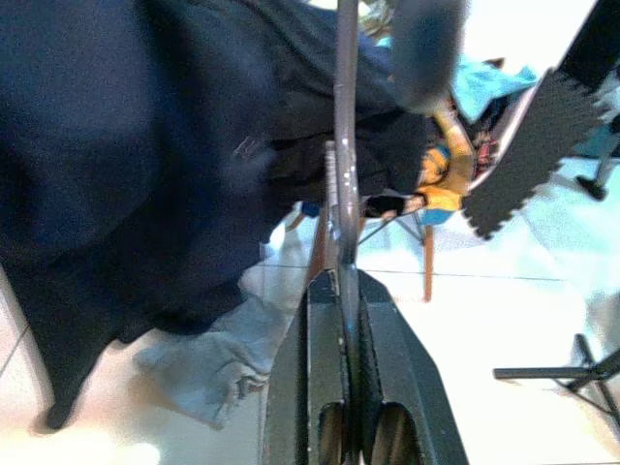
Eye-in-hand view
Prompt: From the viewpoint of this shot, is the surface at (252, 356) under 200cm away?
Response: yes

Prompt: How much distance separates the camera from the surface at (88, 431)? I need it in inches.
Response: The distance between the lens and the surface at (88, 431) is 32.2in.

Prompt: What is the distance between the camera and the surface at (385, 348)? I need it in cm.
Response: Looking through the camera, the surface at (385, 348) is about 7.3cm away.

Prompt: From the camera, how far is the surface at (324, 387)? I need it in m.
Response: Relative to the camera, the surface at (324, 387) sits at a depth of 0.065m.

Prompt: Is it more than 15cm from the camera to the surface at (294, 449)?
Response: no

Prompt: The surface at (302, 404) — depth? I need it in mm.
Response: The range from the camera to the surface at (302, 404) is 65mm.

